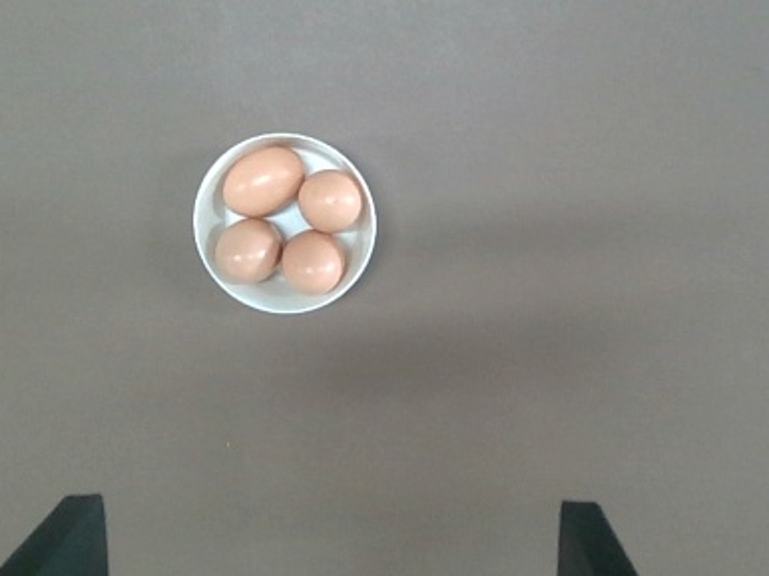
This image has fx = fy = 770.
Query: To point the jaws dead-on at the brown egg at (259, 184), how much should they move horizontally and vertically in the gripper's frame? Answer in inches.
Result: 2.8 to the left; 2.1 up
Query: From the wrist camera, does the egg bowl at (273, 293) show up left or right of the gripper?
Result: left
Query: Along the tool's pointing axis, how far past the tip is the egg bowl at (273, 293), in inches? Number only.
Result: 14.1
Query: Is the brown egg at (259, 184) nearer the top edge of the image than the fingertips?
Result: Yes
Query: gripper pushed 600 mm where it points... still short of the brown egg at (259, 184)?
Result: No
